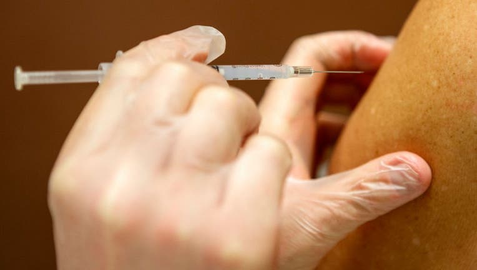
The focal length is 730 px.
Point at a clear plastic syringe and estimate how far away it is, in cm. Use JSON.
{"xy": [224, 70], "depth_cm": 30.3}
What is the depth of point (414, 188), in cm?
30.5
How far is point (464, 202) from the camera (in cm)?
29.7
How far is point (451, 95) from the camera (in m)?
0.293
